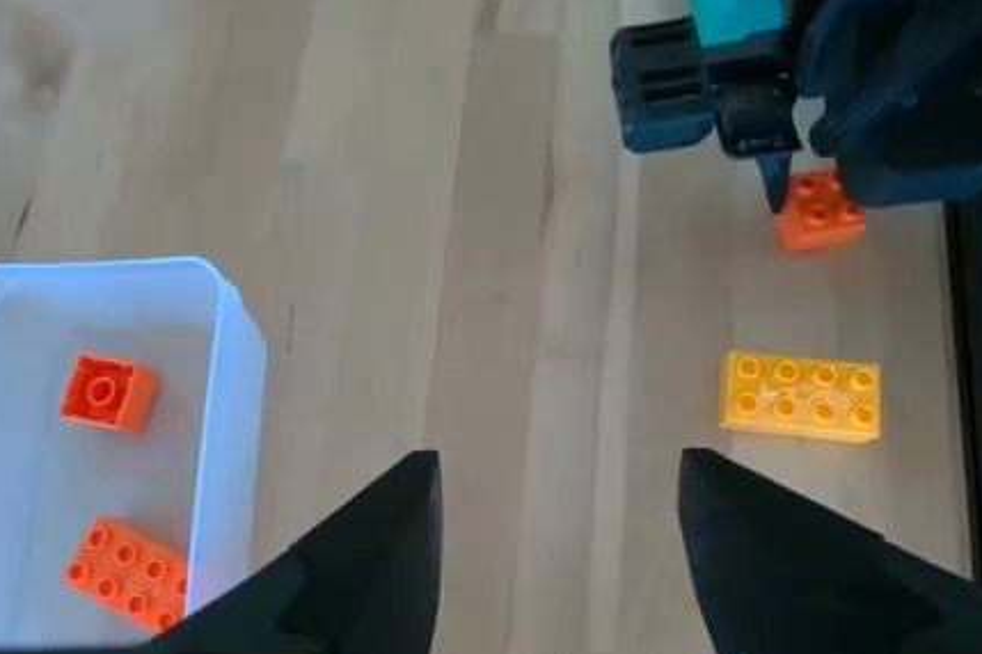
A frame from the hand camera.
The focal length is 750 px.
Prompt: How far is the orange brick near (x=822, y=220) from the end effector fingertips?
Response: approximately 285 millimeters

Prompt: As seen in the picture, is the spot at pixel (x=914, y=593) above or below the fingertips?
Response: below

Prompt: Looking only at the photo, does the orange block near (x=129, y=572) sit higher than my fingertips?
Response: no

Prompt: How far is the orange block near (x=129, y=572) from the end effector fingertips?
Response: approximately 292 millimeters

